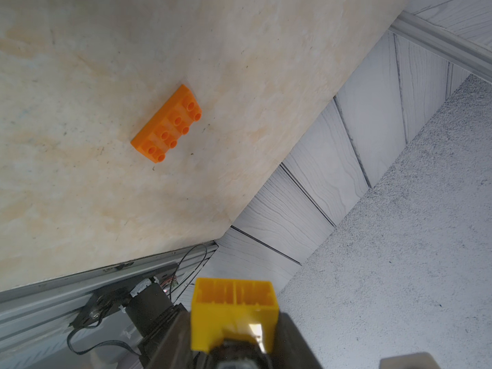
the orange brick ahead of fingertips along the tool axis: 13.5 cm
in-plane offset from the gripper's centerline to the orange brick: left: 4.8 cm, up: 4.6 cm
